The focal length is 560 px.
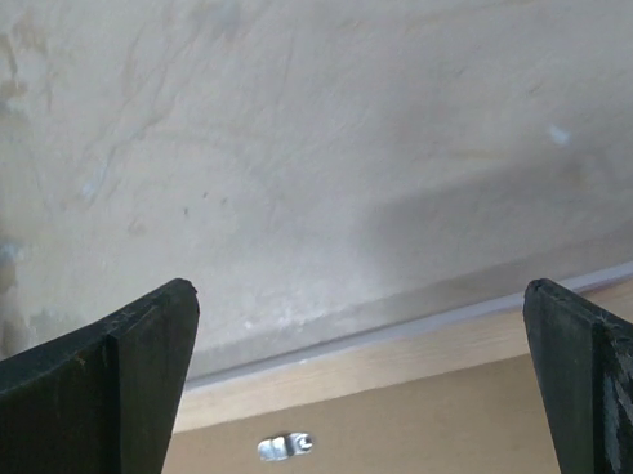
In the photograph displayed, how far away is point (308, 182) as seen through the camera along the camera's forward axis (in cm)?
20.8

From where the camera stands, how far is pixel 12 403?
76mm

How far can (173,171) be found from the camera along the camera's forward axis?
0.771ft

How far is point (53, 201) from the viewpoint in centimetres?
26.6

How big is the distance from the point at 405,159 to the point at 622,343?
109 millimetres

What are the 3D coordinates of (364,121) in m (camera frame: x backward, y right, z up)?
(-0.196, 0.017, 0.041)

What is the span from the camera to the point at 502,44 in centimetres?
17.3

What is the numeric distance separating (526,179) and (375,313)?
2.75 inches

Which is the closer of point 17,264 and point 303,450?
point 303,450

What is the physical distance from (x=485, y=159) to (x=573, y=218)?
0.033m

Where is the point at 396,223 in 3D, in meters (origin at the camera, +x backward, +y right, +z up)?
(-0.194, 0.028, 0.005)

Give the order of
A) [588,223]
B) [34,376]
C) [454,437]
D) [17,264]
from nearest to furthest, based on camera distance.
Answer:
1. [34,376]
2. [588,223]
3. [454,437]
4. [17,264]

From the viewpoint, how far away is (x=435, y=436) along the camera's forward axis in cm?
19.3

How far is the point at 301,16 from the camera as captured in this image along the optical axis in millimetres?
203

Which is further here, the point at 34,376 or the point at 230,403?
the point at 230,403

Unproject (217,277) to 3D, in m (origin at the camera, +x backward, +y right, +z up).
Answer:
(-0.229, -0.039, -0.016)

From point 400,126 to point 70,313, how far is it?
0.581ft

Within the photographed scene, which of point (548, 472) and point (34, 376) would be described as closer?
point (34, 376)

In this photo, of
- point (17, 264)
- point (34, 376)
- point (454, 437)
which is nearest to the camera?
point (34, 376)

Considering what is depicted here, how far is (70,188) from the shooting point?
0.261 metres

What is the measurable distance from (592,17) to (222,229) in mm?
151

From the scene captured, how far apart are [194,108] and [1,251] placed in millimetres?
132

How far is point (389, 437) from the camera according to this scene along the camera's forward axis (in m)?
0.201
